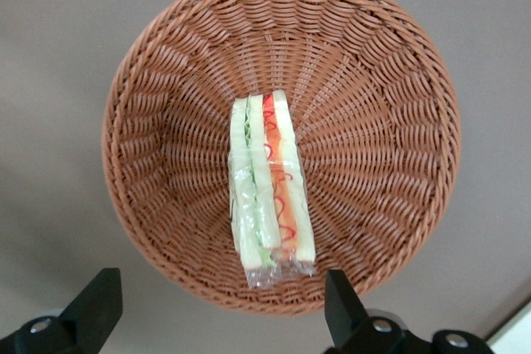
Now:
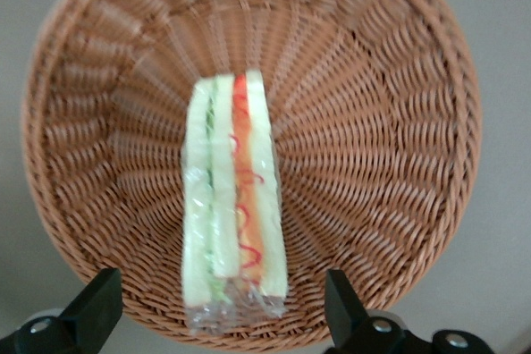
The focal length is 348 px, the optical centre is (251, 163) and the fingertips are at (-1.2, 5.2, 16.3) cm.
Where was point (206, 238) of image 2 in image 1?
[255, 221]
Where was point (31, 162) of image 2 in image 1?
[109, 170]
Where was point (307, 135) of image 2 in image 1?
[323, 139]
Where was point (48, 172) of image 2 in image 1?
[122, 178]
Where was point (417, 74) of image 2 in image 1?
[408, 88]
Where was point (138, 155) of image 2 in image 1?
[186, 161]
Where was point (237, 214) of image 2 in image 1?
[275, 203]
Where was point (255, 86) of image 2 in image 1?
[280, 103]
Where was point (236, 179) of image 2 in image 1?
[272, 177]
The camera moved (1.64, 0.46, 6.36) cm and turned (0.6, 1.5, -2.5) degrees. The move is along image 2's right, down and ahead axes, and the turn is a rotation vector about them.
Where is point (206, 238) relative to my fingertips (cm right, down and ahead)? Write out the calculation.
Same point in image 1: (255, 221)
Lens distortion: small
Corrected for the turn = (255, 221) rotated by (-0.6, -1.5, 2.5) degrees = (243, 225)
Disparity in x = 243 - 206 = 37 px
Pixels from centre = 243 - 251 = -8 px
Depth = (focal length × move right - pixels from centre × move ahead) / disparity = (348 × 1.64 - (-8) × 6.36) / 37 = (570.72 - (-50.88)) / 37 = 621.6 / 37 = 16.8 cm
Right of the camera = (x - centre x) × depth / focal length = (206 - 251) × 16.8 / 348 = -2.2 cm
Down from the camera = (y - centre y) × depth / focal length = (238 - 163) × 16.8 / 348 = 3.6 cm
From the fingertips = (right, down, depth) - fingertips = (-2.2, 3.6, 16.8) - (-1.2, 5.2, 16.3) = (-1.0, -1.6, 0.5) cm
Would closing now pinch that exact spot? maybe
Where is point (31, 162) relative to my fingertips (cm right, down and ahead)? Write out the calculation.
Same point in image 1: (109, 170)
Lens distortion: small
Corrected for the turn = (109, 170) rotated by (-0.6, -1.5, 2.5) degrees = (98, 167)
Disparity in x = 98 - 31 = 67 px
Pixels from centre = 98 - 251 = -153 px
Depth = (focal length × move right - pixels from centre × move ahead) / disparity = (348 × 1.64 - (-153) × 6.36) / 67 = (570.72 - (-973.08)) / 67 = 1543.8 / 67 = 23.0 cm
Right of the camera ≈ -14.7 cm
Down from the camera ≈ -0.1 cm
From the fingertips = (right, down, depth) - fingertips = (-14.7, -0.1, 23.0) - (-1.2, 5.2, 16.3) = (-13.5, -5.3, 6.7) cm
Would closing now pinch that exact spot? no
